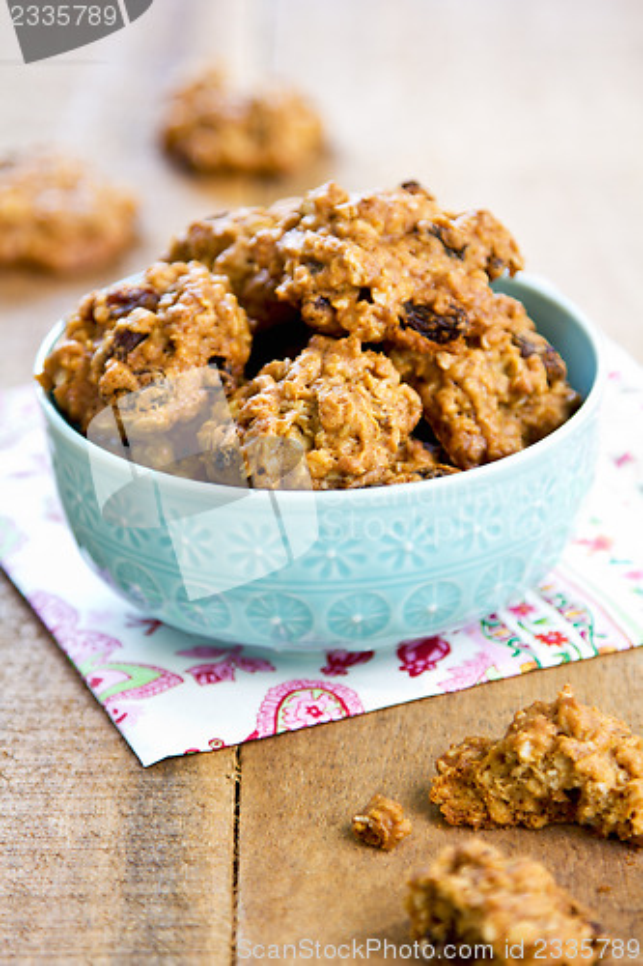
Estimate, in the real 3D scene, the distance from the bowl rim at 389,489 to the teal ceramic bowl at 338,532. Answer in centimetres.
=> About 1.7 cm, straight-line.
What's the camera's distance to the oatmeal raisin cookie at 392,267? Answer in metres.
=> About 0.460 m.
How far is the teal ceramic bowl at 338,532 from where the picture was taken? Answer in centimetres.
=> About 44.2 cm from the camera.
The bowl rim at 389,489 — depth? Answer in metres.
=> 0.439 m from the camera.
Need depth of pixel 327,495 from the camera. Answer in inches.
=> Roughly 17.1 in.
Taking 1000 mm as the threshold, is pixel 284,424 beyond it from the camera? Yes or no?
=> no
